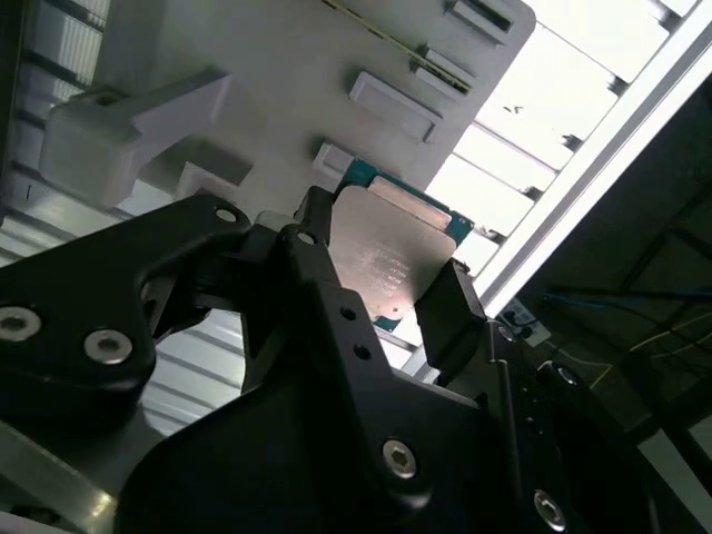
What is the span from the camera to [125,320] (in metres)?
0.07

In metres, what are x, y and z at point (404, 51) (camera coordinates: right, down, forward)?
(0.027, -0.116, 0.238)

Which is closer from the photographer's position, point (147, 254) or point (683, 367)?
point (147, 254)

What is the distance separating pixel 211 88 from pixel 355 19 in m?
0.09

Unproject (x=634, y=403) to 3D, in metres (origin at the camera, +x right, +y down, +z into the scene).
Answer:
(0.968, 0.478, 1.504)

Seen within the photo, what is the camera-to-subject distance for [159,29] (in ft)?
0.84

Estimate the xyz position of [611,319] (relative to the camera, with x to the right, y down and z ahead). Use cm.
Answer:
(76.9, 16.5, 130.6)

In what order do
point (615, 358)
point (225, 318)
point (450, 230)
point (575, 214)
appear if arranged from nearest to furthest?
1. point (450, 230)
2. point (575, 214)
3. point (225, 318)
4. point (615, 358)

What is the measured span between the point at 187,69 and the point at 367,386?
0.26 metres

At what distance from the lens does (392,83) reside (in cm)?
26.5

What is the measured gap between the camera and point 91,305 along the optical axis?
65 mm

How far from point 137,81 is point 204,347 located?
21.8cm

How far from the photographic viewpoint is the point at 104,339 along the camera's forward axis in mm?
62

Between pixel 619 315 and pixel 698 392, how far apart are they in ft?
1.17

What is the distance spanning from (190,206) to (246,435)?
0.06m

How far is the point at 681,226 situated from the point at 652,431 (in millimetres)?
839

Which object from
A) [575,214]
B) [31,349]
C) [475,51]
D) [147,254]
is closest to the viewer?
[31,349]

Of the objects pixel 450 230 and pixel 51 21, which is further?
pixel 51 21

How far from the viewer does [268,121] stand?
0.28 metres

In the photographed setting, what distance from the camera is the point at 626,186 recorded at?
43.74 inches

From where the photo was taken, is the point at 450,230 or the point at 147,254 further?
the point at 450,230

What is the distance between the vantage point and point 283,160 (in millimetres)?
291

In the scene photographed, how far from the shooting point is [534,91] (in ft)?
0.89
